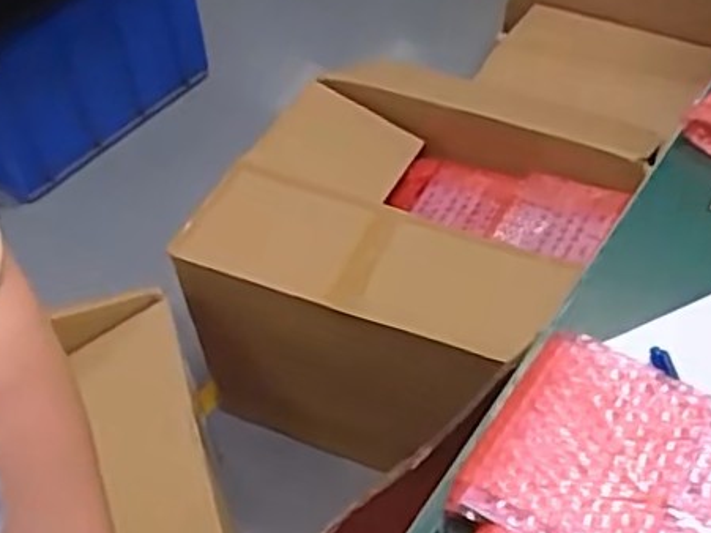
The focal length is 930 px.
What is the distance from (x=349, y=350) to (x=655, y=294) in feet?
1.980

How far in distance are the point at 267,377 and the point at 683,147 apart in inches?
30.84

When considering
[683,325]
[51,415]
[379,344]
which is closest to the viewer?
[51,415]

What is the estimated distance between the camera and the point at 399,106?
1.429 meters

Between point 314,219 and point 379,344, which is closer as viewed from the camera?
point 379,344

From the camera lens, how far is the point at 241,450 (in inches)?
57.54

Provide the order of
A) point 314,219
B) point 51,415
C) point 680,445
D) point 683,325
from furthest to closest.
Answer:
point 314,219 > point 683,325 > point 680,445 > point 51,415

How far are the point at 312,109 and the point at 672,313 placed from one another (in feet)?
2.880

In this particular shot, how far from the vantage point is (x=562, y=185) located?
135.7 cm

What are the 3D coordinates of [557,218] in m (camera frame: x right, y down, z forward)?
(0.279, -0.065, 1.273)

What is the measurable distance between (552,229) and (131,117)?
0.987 meters

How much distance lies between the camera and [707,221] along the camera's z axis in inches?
26.82

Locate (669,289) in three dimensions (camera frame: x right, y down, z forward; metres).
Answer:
(0.219, 0.016, 0.637)

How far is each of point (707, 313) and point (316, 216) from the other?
749 mm

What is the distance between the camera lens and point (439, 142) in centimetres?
142.3

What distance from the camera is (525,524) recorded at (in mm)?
494

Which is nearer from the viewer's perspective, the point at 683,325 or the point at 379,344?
the point at 683,325

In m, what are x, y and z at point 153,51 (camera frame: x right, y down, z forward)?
(-0.393, -0.421, 1.886)

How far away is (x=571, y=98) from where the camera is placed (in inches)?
57.92

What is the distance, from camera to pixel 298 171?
1296 millimetres

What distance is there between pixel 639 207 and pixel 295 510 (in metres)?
0.887

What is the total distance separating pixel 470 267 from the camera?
1228 mm

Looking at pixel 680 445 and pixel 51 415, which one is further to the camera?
pixel 680 445
